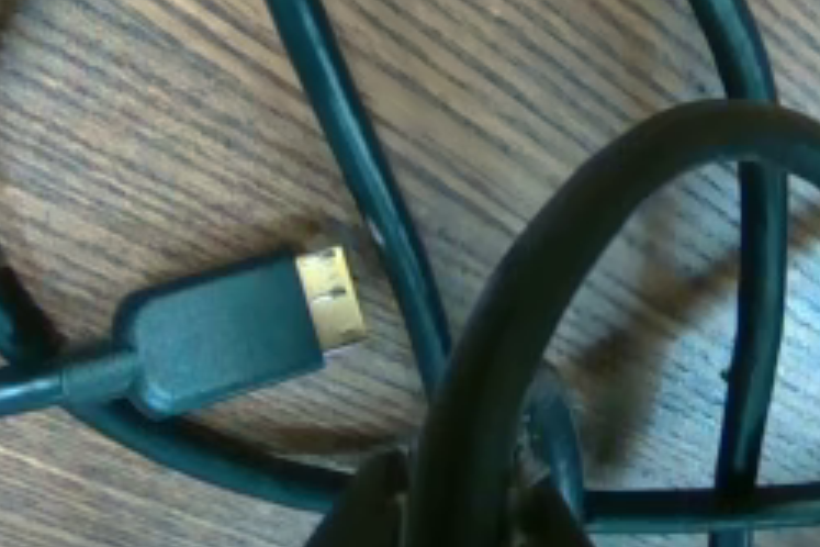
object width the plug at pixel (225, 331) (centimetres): 1.4
